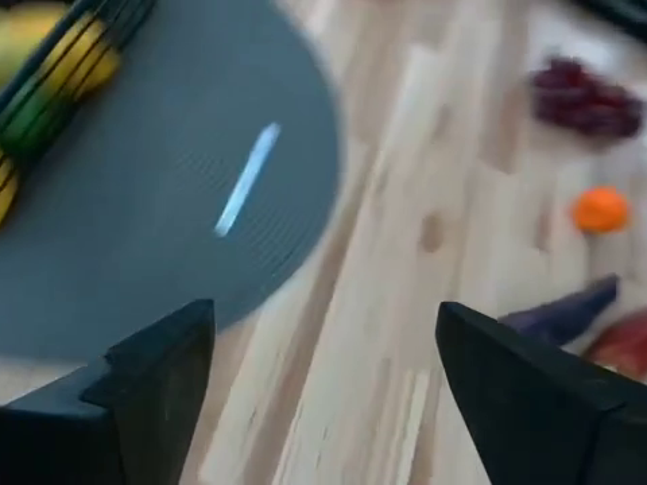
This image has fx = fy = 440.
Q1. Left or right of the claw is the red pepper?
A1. right

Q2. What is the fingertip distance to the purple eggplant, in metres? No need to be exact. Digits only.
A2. 0.29

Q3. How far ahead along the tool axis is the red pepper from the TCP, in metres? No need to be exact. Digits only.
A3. 0.20

